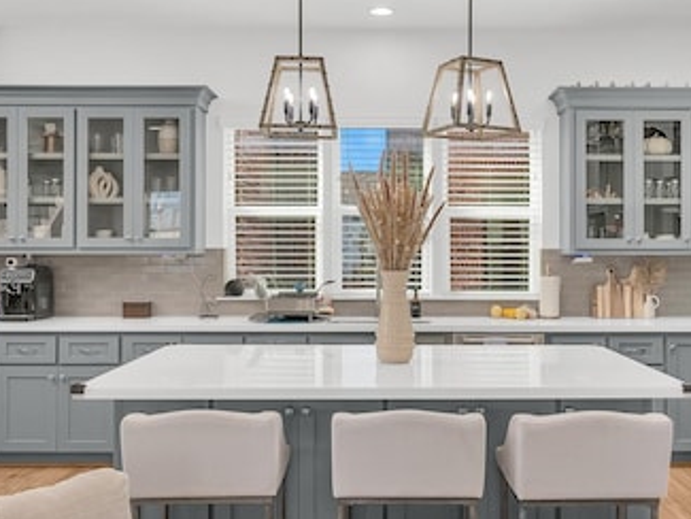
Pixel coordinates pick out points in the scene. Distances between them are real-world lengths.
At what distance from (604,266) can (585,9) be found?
1937 millimetres

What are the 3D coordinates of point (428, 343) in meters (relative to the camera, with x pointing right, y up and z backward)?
(0.57, -0.57, -5.71)

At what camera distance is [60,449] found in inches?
227

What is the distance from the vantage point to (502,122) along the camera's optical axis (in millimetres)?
6365

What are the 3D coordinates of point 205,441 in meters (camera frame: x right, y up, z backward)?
(-0.48, -0.63, -2.94)

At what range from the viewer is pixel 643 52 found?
6.25 metres

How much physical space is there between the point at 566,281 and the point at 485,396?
11.7 ft

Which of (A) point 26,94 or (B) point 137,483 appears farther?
(A) point 26,94

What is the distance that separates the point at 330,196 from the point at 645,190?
235cm

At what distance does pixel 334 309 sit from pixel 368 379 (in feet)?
10.6

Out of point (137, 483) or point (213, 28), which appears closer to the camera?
point (137, 483)

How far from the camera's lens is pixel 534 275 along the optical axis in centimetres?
639

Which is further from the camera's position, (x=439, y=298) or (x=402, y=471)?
(x=439, y=298)

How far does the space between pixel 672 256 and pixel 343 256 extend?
2.50m

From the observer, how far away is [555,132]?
20.7 feet

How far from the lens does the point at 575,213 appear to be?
6.02m

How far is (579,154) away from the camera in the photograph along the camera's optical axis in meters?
5.99

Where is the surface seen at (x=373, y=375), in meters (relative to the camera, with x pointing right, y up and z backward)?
(0.11, -0.46, -3.29)

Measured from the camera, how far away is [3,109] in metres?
6.04

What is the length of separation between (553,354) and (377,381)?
3.87ft

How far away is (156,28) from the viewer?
20.9 feet
